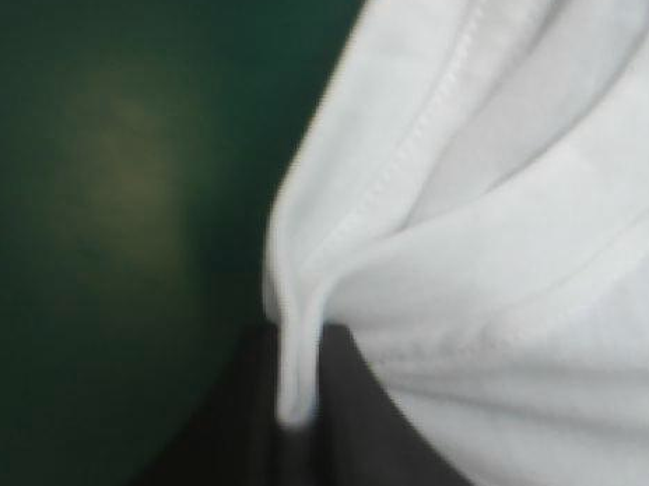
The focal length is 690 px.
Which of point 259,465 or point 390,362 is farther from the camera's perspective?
point 390,362

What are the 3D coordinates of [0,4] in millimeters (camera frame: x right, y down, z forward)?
(-59, -44, 123)

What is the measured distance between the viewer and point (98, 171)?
0.427 feet

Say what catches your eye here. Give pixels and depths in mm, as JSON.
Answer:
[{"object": "T-shirt", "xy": [551, 243], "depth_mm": 133}]

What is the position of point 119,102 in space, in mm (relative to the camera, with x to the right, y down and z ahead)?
(-38, -26, 125)

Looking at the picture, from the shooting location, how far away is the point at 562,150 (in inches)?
5.20

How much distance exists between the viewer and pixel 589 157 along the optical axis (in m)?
0.133

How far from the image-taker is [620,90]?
0.436 ft

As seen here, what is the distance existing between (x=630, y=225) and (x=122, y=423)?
108mm

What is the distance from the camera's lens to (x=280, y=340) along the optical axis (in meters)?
0.110

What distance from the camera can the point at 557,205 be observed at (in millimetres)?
133

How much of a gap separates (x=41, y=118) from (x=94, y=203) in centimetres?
1.9

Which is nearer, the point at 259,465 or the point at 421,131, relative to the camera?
the point at 259,465

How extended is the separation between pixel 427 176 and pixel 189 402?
0.066m

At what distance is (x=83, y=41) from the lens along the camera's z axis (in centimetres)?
12.2

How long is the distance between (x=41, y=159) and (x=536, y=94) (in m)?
0.096

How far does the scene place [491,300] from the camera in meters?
0.131
